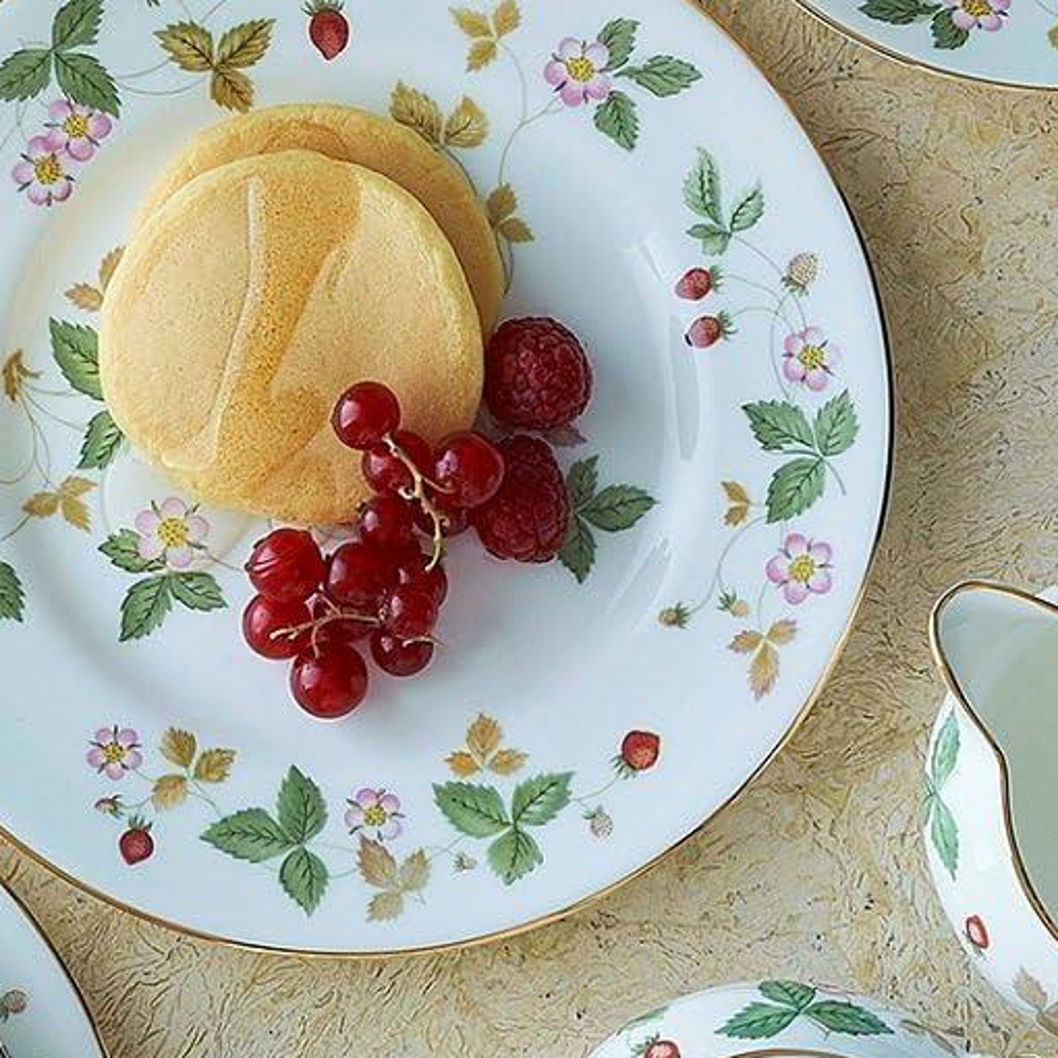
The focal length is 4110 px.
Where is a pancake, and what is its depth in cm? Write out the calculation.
Pixel: (283, 330)
Endpoints: (115, 411), (451, 249)
Size in pixels = sqrt((451 - 115)^2 + (411 - 249)^2) = 373 px
Physical size ≈ 6.1 cm
Depth = focal length * physical size / size in pixels = 4110 * 6.1 / 373 = 67.2 cm
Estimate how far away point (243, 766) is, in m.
0.69
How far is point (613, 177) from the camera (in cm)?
69.7
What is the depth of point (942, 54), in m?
0.69
